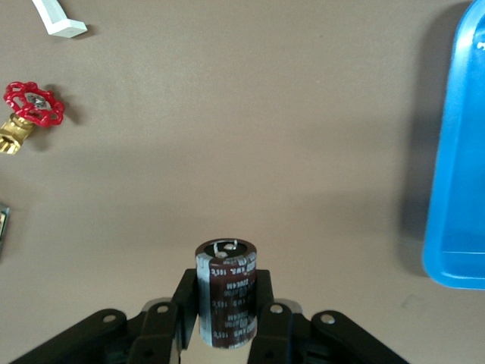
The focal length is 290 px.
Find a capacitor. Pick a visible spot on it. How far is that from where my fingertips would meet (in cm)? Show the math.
Where the fingertips would meet: at (226, 296), depth ≈ 16.4 cm
Capacitor: at (226, 291), depth ≈ 13.4 cm
Ahead = object depth - fingertip depth = 13.4 - 16.4 = -3.0 cm
Right of the fingertips ≈ 0.2 cm
Down from the fingertips ≈ -1.4 cm
Total distance = √(ahead² + right² + down²) = √((-3.0)² + 0.2² + (-1.4)²) = 3.3 cm
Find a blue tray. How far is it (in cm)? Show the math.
Location: (455, 190)
Edges: (453, 42), (453, 287)
Size in the image = 287 - 42 = 245 px
Real size ≈ 22.5 cm
Depth = focal length × real size / size in the image = 290 × 22.5 / 245 = 26.6 cm
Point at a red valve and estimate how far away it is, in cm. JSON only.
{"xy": [32, 106], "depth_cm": 27.8}
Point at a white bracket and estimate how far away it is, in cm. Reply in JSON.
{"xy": [60, 21], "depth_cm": 26.9}
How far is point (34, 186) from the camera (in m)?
0.35
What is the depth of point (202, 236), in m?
0.34
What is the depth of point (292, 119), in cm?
29.1
